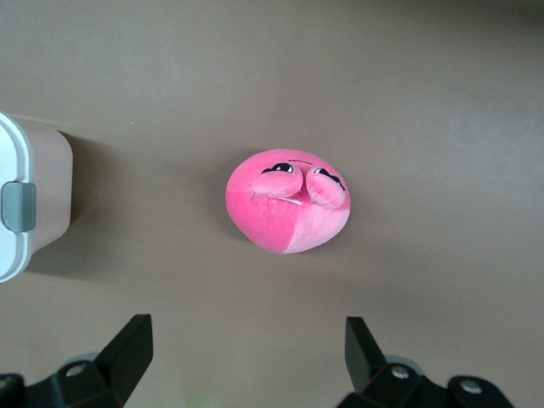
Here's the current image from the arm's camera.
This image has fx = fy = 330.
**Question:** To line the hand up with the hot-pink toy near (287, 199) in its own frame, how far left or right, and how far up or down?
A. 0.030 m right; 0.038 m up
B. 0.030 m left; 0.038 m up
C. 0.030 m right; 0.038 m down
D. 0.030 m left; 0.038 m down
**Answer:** A

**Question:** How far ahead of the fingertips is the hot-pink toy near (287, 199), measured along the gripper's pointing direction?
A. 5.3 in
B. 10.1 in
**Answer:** B

